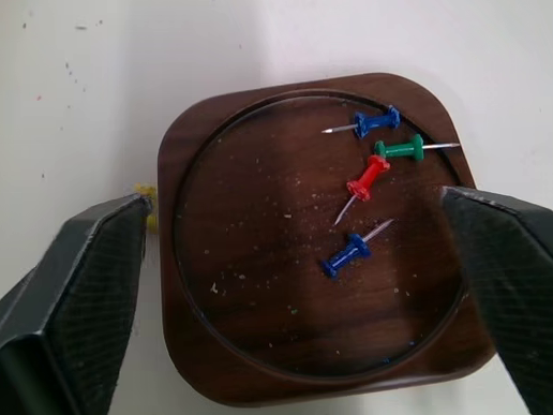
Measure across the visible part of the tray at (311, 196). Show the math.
True span ≈ 9.9 cm
Endpoints: (297, 84), (336, 396)
Apparent span = √((336 - 297)² + (396 - 84)²) = 314 px
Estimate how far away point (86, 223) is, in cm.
7.3
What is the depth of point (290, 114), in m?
0.147
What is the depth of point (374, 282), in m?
0.123
